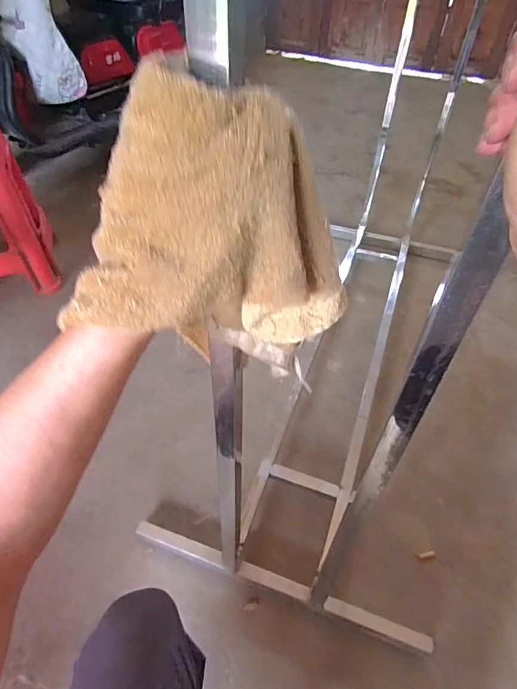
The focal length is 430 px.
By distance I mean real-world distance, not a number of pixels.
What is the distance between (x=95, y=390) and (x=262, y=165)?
0.539 ft

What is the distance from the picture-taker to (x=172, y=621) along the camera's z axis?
21.69 inches

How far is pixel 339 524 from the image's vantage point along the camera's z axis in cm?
85.3

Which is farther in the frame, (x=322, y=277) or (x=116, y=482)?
(x=116, y=482)

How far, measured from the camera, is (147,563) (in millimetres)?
866

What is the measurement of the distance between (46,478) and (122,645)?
39.8 centimetres

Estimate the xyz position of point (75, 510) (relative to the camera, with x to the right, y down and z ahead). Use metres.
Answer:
(-0.374, 0.340, 0.870)

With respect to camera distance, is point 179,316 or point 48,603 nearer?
point 179,316

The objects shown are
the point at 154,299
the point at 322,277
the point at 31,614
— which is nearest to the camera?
the point at 154,299

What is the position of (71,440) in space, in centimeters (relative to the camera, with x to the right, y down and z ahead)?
(-11.4, 5.8, 25.8)

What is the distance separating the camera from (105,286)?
245 mm

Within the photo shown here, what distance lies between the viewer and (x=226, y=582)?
2.699 ft

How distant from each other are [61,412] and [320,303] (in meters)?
0.20

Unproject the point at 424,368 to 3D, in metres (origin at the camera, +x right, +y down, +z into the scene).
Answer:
(0.125, 0.018, 0.320)

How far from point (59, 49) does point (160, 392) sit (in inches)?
59.74

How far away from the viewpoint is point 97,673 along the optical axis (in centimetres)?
51.0

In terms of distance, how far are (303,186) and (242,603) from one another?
0.80m

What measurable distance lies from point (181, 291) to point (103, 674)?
518 mm

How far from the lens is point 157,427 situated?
1.02 m

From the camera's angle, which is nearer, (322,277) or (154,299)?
(154,299)

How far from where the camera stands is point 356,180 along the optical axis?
2149mm

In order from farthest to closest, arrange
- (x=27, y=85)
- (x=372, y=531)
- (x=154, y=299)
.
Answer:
(x=27, y=85) → (x=372, y=531) → (x=154, y=299)

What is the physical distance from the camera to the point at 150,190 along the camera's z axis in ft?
0.78
